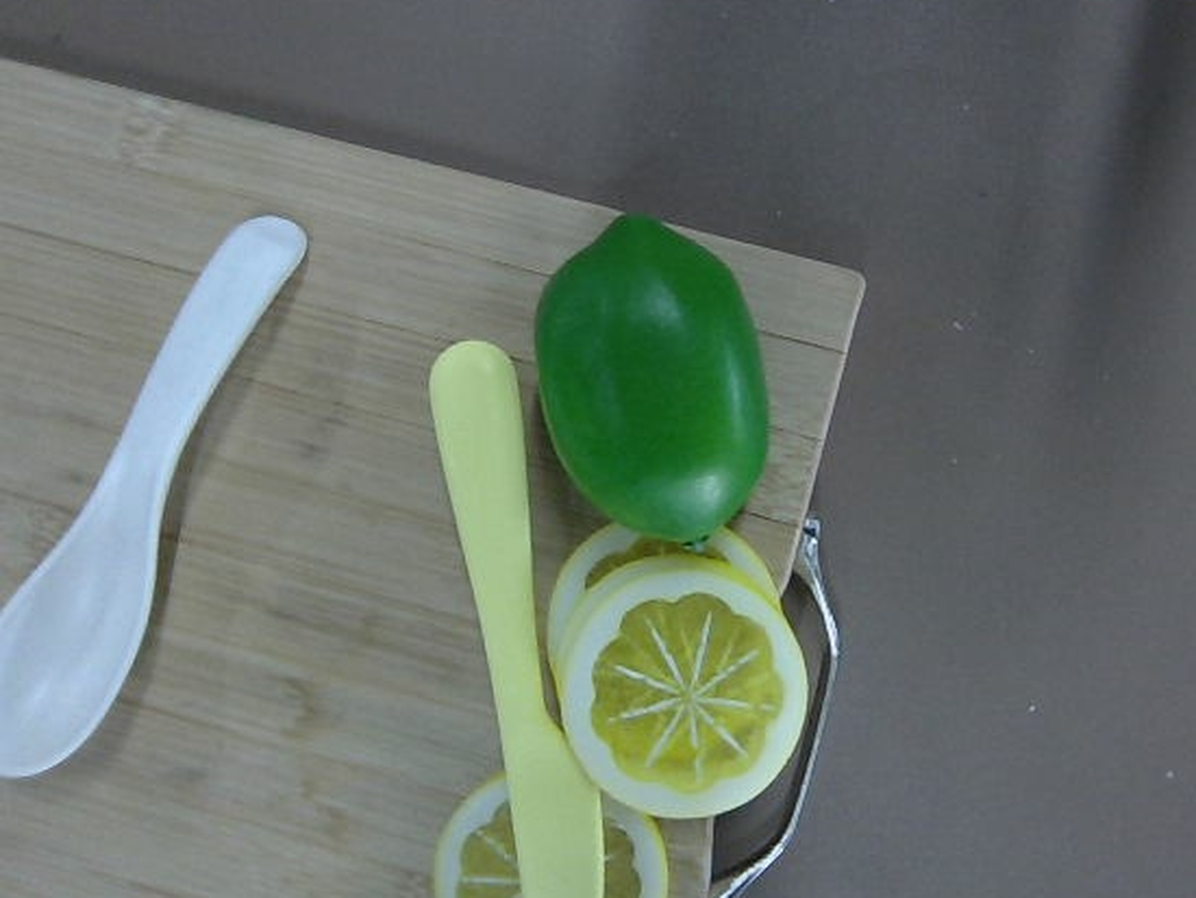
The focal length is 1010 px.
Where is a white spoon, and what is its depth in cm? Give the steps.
Location: (75, 618)
Opposite edges: (8, 776), (238, 226)
Size in pixels = √((238 - 8)² + (776 - 226)²) = 596 px
Real size ≈ 14.0 cm
Distance from the camera = focal length · real size / size in pixels = 1010 · 14.0 / 596 = 23.7 cm
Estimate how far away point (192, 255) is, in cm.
24.8
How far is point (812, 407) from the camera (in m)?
0.239
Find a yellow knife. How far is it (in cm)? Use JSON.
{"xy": [475, 401], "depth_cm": 23.7}
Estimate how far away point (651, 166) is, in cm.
25.6
